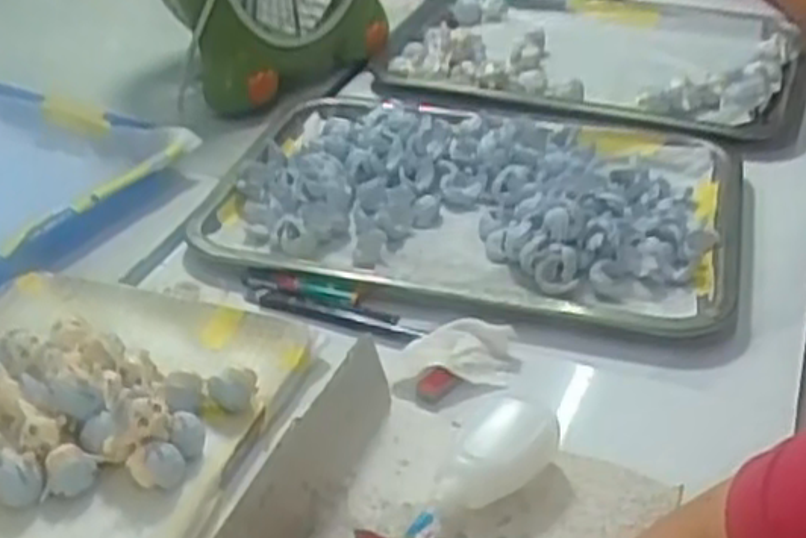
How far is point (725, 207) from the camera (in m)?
0.696
